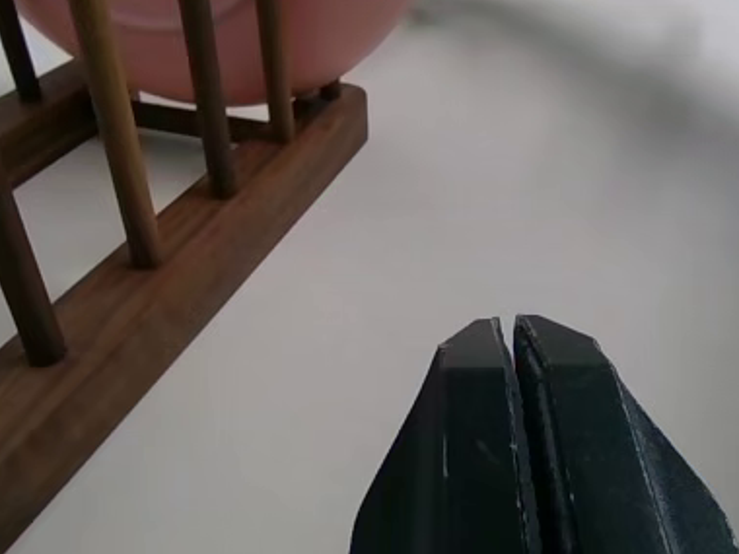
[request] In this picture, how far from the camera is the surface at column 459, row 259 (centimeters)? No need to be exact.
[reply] Roughly 23 cm.
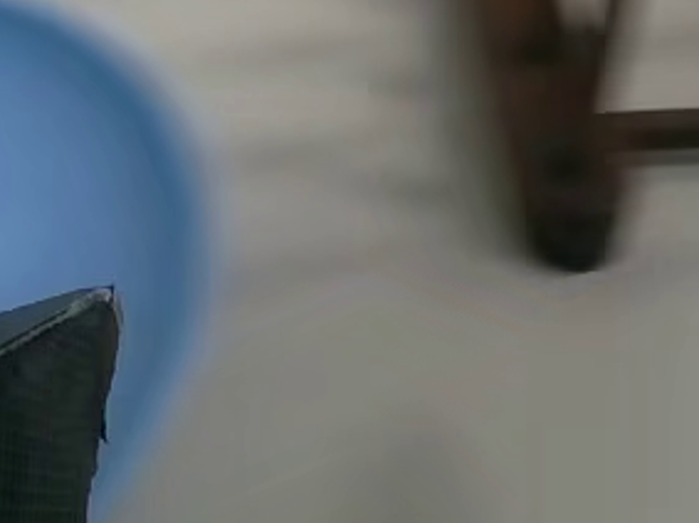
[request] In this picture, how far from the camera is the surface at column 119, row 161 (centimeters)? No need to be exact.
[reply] Roughly 20 cm.
